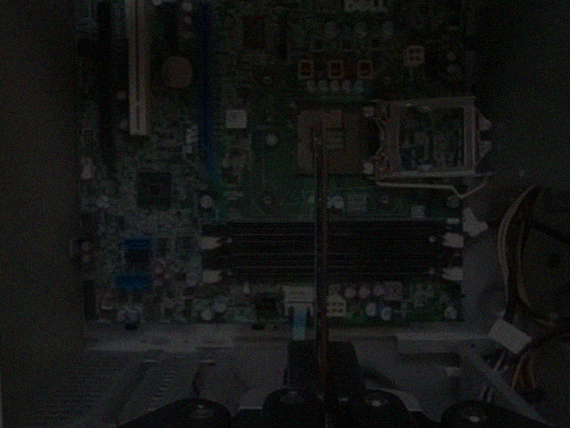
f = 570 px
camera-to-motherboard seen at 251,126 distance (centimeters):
35.6
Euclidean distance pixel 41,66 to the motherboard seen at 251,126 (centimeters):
12.6
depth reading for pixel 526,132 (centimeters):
28.6
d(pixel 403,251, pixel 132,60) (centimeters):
20.3
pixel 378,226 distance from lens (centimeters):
35.7
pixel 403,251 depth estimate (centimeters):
35.8
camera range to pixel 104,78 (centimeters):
34.7
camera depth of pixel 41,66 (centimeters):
30.8
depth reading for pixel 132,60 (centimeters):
33.7
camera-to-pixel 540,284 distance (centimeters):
37.5
